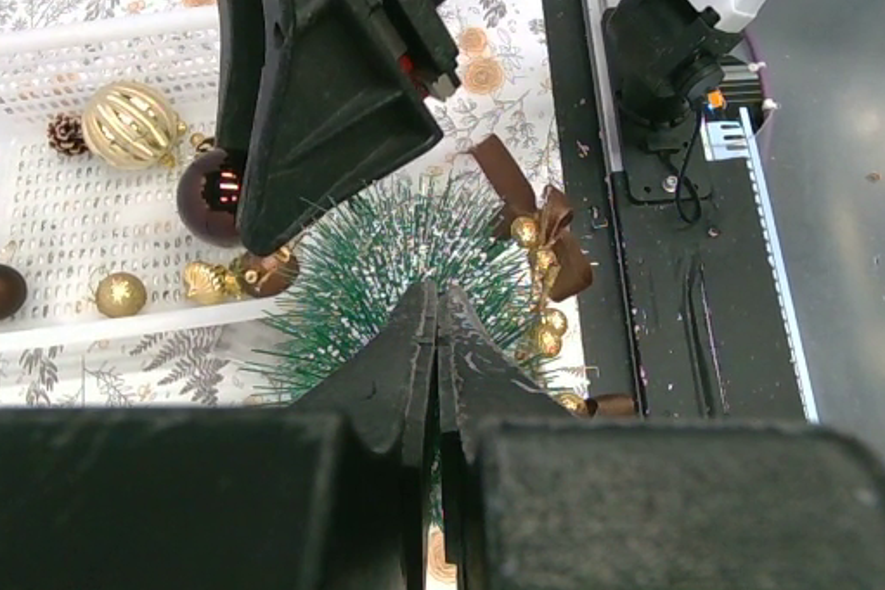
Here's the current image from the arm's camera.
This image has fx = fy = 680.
[request] Please tell me the depth of the brown bow at (494, 156) as seen from the camera.
A: 40 cm
B: 24 cm
C: 14 cm
D: 68 cm
[reply] A
[request] Do I correct left or right to get aligned with the brown bow at (494, 156)?
A: right
B: left
[reply] A
